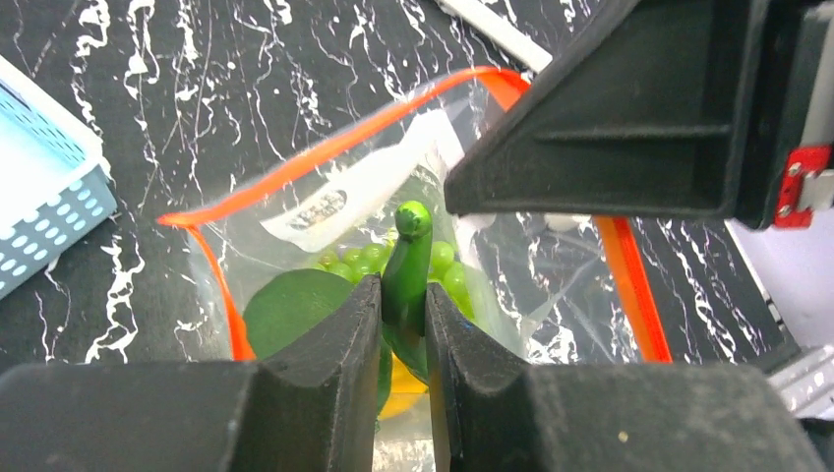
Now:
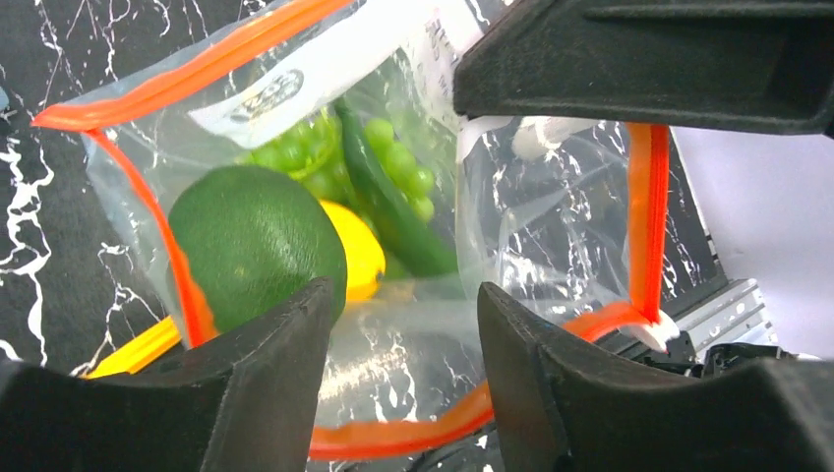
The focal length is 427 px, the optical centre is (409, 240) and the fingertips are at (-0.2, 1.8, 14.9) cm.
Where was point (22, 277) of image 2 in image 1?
[114, 352]
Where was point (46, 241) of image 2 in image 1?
[135, 320]
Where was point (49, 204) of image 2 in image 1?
[139, 288]
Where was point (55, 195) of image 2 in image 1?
[144, 280]
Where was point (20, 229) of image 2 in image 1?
[115, 310]
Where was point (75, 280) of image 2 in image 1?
[154, 354]
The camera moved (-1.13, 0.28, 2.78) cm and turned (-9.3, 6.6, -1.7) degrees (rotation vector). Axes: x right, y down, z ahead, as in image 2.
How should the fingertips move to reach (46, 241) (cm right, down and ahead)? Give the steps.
In image 1: (135, 320)
Lens distortion: small, but the shift is too small to rely on once the turn is undone
Depth by eye ≈ 26.7 cm
Right of the camera ≈ -23.1 cm
Down from the camera ≈ 0.1 cm
Offset = (right, down, depth) − fingertips = (-23.1, 0.1, 26.7) − (-0.2, 1.8, 14.9) = (-22.9, -1.7, 11.8) cm
Would the fingertips close on that exact spot? no
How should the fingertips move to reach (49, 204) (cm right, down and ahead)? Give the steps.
In image 1: (139, 288)
Lens distortion: small, but the shift is too small to rely on once the turn is undone
Depth by eye ≈ 27.1 cm
Right of the camera ≈ -23.2 cm
Down from the camera ≈ -2.3 cm
Offset = (right, down, depth) − fingertips = (-23.2, -2.3, 27.1) − (-0.2, 1.8, 14.9) = (-23.0, -4.1, 12.2) cm
Would the fingertips close on that exact spot? no
